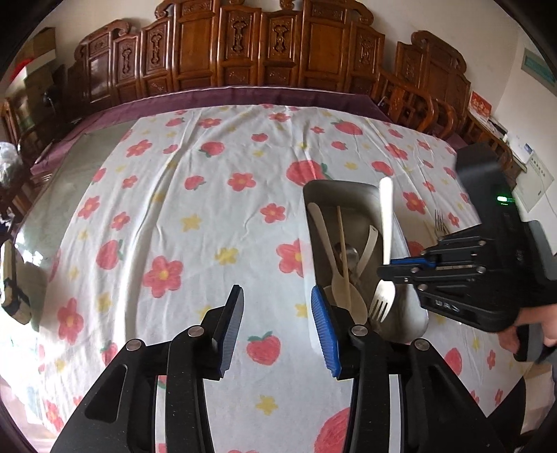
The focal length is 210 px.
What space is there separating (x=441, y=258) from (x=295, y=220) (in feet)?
0.637

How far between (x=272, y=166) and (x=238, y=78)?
0.947 metres

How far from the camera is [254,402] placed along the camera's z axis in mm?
167

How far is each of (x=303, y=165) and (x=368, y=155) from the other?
16.5cm

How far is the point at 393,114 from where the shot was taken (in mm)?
818

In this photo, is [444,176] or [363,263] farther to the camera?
[444,176]

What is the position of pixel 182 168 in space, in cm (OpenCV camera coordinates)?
(-17.3, -12.4, 34.4)

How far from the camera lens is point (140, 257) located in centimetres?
24.3

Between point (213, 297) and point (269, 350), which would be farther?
point (213, 297)

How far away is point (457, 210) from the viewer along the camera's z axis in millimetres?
355

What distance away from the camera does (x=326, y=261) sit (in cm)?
24.5

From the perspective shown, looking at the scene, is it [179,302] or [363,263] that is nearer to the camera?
[179,302]

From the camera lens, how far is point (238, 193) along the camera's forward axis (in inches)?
12.42

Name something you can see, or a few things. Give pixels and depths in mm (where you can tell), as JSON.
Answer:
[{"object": "metal tray", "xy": [362, 190], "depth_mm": 277}, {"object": "metal fork", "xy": [439, 223], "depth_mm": 321}, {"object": "white-handled fork", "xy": [385, 216]}]

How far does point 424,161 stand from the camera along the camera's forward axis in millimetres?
446

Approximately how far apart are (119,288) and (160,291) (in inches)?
2.57

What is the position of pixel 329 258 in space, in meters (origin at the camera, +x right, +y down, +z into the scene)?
(0.057, 0.024, 0.237)

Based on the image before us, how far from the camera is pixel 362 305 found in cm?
21.0
